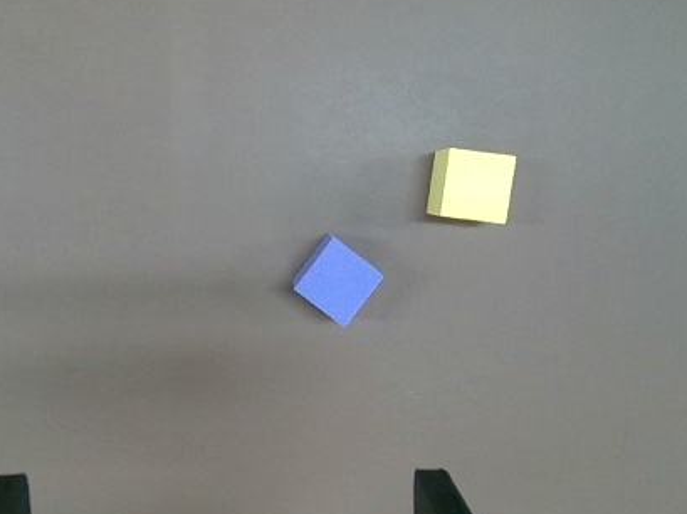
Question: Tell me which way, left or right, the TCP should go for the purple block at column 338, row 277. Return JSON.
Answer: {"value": "right"}

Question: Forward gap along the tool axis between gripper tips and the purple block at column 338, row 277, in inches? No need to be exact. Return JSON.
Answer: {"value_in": 17}

